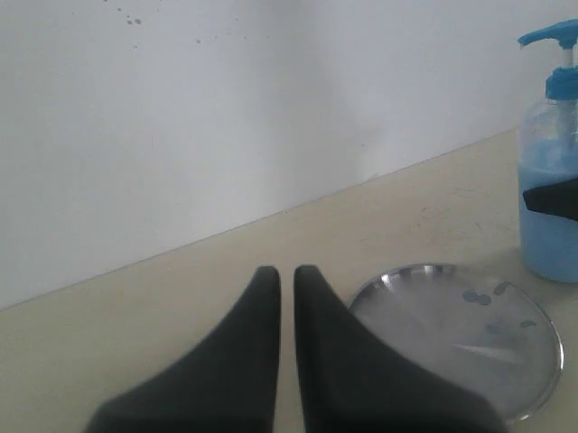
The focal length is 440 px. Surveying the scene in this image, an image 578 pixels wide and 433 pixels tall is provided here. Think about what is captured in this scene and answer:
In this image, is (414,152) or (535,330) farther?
(414,152)

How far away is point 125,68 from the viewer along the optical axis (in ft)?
1.77

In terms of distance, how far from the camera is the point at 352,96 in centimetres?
67.4

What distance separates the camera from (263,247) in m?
0.65

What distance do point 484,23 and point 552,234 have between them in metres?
0.37

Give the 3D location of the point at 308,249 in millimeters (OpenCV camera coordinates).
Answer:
(31, 76, 633)

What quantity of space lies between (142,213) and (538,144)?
0.50 m

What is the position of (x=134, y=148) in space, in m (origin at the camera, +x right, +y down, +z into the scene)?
(-0.201, -0.063, 0.588)

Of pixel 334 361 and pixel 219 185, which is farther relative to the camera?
pixel 219 185

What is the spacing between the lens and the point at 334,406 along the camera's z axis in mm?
53

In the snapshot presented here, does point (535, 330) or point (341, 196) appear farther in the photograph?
point (341, 196)

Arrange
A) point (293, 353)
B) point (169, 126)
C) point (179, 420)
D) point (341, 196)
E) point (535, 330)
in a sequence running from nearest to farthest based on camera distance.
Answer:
point (179, 420) → point (293, 353) → point (535, 330) → point (169, 126) → point (341, 196)

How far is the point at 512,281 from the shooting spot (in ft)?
1.71

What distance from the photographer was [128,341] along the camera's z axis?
0.53 m

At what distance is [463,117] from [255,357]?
785mm

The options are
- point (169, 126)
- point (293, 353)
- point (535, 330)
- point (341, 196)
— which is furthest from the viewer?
point (341, 196)

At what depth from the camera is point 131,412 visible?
5.2cm

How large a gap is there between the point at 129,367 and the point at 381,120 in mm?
501

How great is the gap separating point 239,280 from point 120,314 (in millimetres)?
157

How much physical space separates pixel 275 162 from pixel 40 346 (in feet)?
1.28

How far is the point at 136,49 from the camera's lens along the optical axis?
1.753 feet

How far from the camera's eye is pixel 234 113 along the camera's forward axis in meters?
0.62

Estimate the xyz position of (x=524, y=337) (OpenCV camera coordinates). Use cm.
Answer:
(23.6, 14.1, 44.6)
